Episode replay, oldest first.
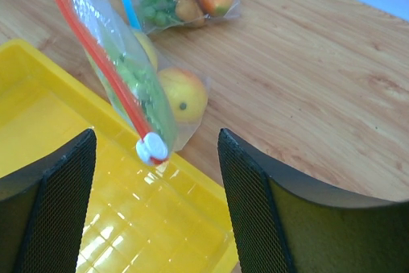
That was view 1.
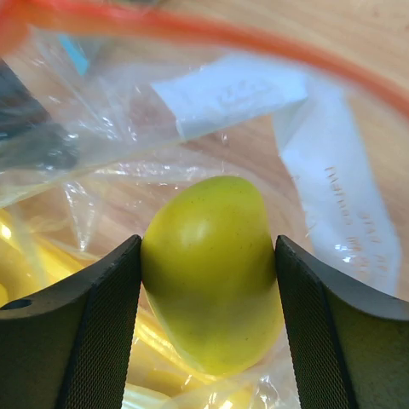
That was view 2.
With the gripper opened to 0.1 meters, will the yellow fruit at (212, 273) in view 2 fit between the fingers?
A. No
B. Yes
B

